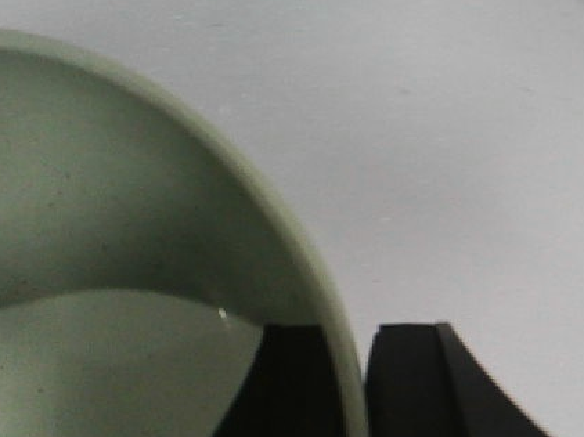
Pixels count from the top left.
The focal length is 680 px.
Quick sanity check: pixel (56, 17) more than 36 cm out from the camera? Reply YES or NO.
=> NO
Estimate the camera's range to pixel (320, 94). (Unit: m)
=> Close to 0.254 m.
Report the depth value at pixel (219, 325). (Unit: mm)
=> I'd say 164 mm.
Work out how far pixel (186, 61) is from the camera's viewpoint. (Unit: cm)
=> Estimated at 26.0 cm.
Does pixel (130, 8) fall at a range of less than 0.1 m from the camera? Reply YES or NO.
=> NO
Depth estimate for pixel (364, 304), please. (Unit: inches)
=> It's about 9.7 in away.
